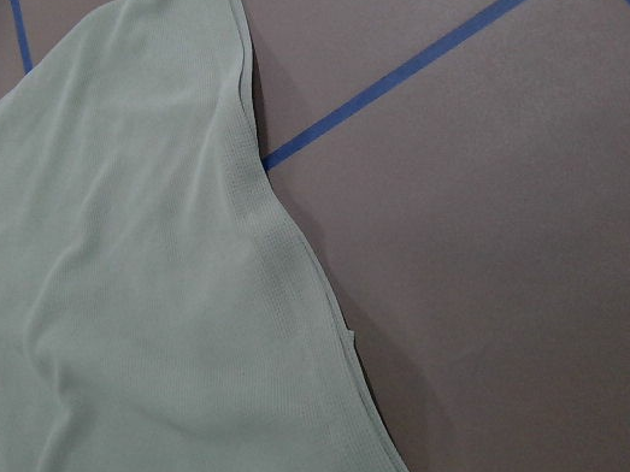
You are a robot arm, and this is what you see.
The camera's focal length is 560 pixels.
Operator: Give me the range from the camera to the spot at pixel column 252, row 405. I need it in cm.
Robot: Depth: 31.6 centimetres.
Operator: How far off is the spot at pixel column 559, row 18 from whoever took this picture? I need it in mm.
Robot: Roughly 297 millimetres from the viewpoint.
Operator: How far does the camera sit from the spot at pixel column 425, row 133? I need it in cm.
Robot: That's 31.5 centimetres.
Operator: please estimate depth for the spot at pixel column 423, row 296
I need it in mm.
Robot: Roughly 294 millimetres from the viewpoint.
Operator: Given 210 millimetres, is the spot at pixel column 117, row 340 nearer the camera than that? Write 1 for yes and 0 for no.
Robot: 0
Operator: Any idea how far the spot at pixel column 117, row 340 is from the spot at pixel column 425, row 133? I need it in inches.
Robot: 9.4 inches
